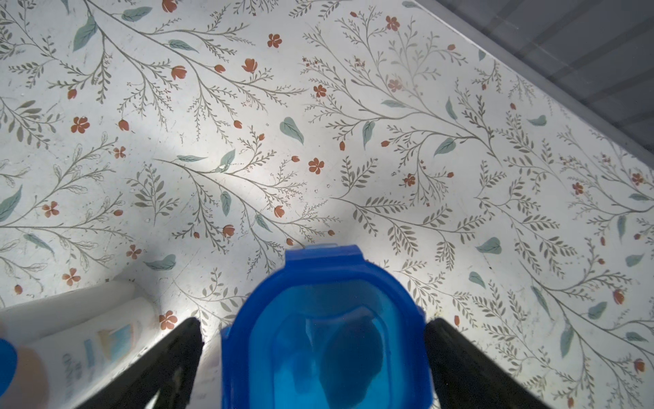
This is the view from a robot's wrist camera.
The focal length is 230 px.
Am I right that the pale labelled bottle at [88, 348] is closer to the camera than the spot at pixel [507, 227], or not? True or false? True
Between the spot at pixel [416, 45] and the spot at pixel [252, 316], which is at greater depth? The spot at pixel [416, 45]
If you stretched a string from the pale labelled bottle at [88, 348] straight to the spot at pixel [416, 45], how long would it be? 399 mm
